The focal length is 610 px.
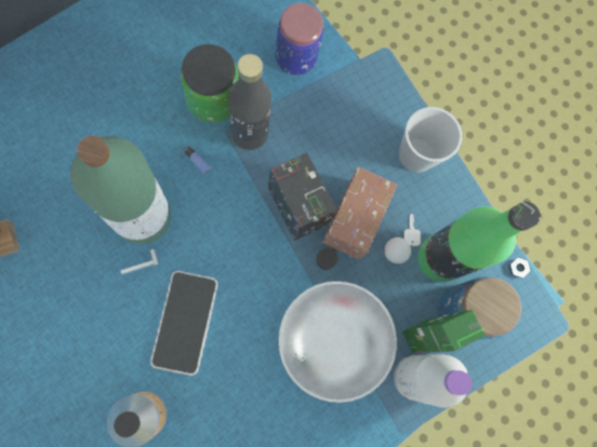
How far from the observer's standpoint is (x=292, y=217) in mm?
867

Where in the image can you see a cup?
(429, 139)

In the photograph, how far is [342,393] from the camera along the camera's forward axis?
2.871ft

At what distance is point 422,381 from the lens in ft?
2.546

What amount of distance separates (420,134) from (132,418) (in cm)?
60.3

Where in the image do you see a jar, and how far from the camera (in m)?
[208,81], 0.873 m

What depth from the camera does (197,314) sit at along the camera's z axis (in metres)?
0.903

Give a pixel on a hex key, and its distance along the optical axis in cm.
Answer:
(142, 265), 91.2 cm

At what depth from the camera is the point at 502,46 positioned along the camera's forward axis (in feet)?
5.902

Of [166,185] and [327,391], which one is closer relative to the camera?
[327,391]

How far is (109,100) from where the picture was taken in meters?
0.972

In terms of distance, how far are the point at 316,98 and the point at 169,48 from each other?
25.6 cm

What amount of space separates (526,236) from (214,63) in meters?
1.125

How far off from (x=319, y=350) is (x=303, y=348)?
2.5 centimetres

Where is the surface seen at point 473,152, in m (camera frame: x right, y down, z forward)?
(0.492, -0.199, 1.719)

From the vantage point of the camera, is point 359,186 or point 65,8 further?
point 65,8

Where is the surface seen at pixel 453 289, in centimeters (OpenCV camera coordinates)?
(22.8, 9.8, 89.8)

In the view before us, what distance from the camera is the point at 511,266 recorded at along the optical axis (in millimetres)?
956

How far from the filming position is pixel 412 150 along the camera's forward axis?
895mm
